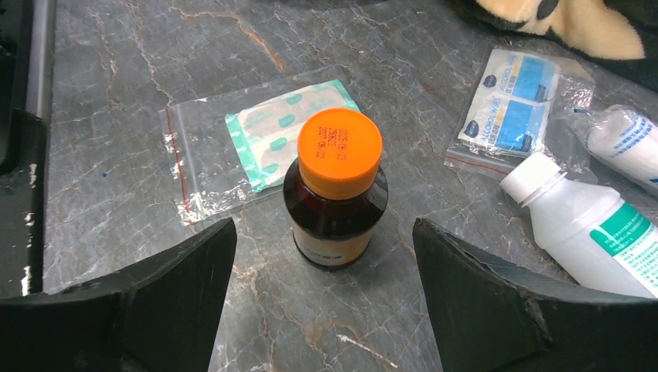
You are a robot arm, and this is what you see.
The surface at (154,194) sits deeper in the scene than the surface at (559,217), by 3.9 cm.
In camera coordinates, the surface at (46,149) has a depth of 22.1 cm.
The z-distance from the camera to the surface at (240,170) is 21.2 cm.
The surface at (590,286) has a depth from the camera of 17.1 cm.
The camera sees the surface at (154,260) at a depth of 9.7 cm.
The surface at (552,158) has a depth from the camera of 20.8 cm.
